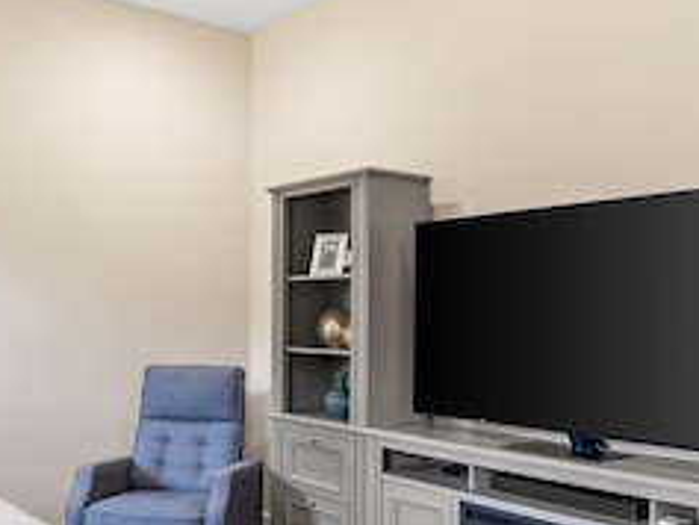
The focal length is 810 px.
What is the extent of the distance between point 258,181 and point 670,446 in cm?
287

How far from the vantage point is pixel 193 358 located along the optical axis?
4559 millimetres

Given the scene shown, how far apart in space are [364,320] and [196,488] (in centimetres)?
118

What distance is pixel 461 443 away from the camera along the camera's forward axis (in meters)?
3.18

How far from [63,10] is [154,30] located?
0.53 m

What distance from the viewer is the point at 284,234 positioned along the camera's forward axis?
409cm

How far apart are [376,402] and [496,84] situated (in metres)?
1.48

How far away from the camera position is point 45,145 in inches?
159

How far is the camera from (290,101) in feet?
15.4

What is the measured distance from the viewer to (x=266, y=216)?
4816mm

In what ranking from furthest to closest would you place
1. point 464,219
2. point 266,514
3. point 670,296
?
1. point 266,514
2. point 464,219
3. point 670,296

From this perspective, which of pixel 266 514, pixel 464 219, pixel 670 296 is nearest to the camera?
pixel 670 296

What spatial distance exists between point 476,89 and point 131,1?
194cm

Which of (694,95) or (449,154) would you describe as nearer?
(694,95)

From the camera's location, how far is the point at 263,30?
488cm

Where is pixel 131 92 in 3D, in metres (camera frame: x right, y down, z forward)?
(-1.21, -0.92, 4.39)

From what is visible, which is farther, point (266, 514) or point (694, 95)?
point (266, 514)

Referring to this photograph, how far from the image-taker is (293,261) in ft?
13.7

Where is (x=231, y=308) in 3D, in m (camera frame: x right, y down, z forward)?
(-0.72, 0.28, 4.74)

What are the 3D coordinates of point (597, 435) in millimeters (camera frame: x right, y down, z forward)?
(828, 602, 2899)

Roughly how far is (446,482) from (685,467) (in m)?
0.88

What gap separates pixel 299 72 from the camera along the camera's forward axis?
4634 mm
